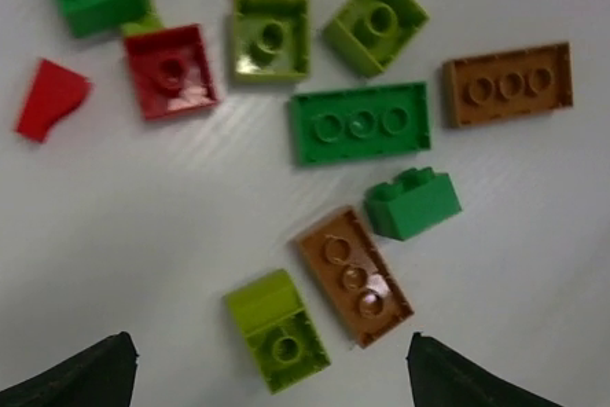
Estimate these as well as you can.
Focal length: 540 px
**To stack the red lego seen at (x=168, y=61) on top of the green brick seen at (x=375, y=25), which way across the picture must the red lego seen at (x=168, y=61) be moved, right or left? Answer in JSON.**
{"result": "right"}

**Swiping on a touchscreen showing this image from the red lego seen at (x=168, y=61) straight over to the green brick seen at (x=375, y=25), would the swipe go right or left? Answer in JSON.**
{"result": "right"}

